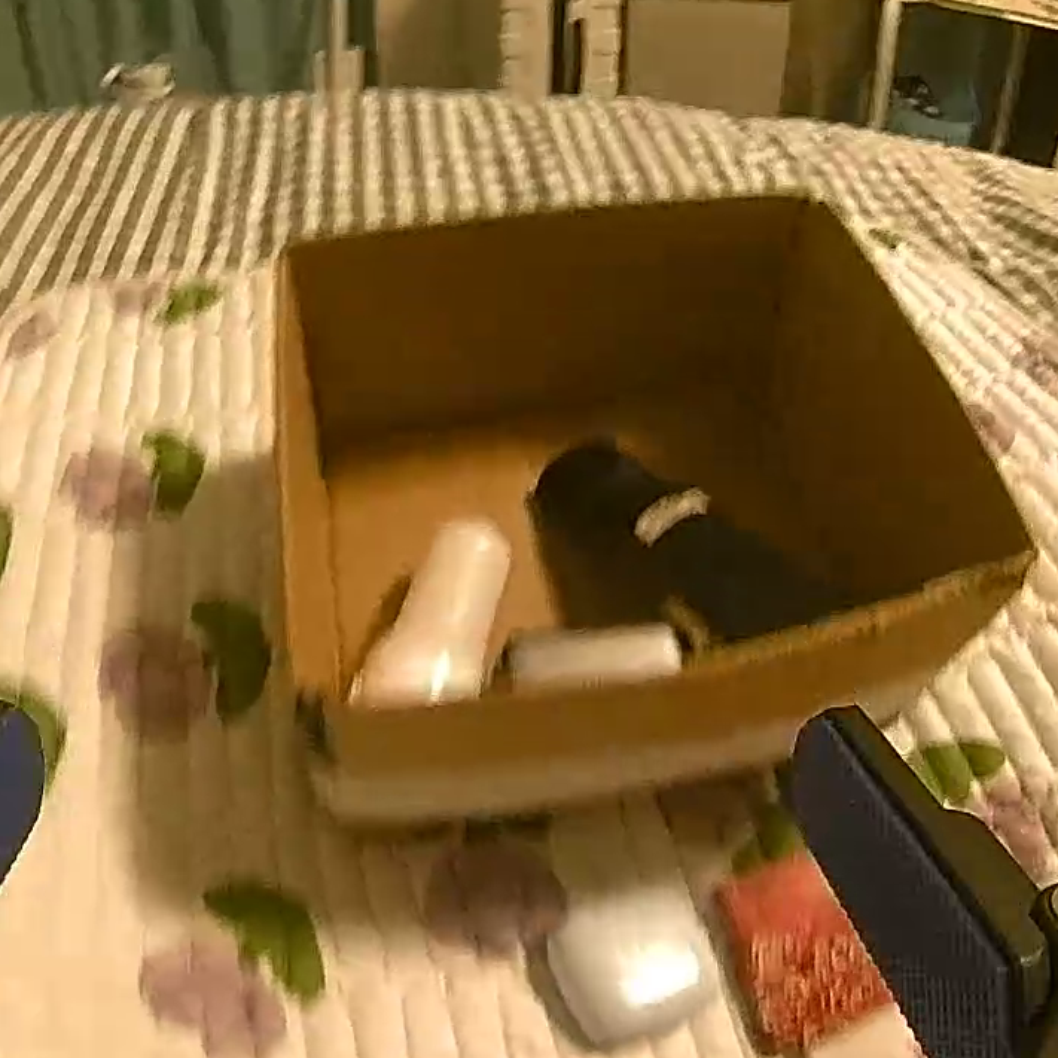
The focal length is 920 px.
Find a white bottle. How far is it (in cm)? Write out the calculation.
Position in the image: (436, 651)
Endpoints: (404, 602), (489, 646)
Size in pixels = √((489 − 404)² + (646 − 602)²) = 96 px
Actual size ≈ 3.2 cm
Depth = focal length × actual size / size in pixels = 920 × 3.2 / 96 = 30.7 cm
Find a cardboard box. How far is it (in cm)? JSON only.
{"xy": [734, 341], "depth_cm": 38.9}
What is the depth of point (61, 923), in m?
0.221
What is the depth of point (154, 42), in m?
2.113
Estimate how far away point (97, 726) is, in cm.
28.5
